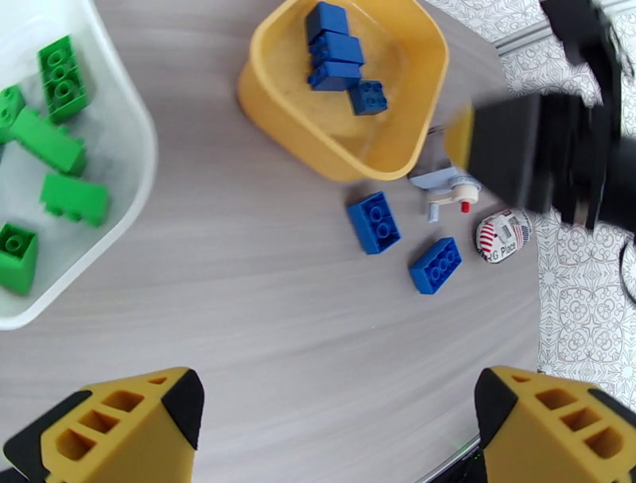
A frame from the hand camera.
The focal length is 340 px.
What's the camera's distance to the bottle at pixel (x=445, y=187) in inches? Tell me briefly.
Somewhere near 12.8 in.
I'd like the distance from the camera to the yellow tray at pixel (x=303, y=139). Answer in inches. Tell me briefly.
9.2 in.
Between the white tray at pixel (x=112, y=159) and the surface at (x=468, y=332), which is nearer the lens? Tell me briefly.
Going with the white tray at pixel (x=112, y=159).
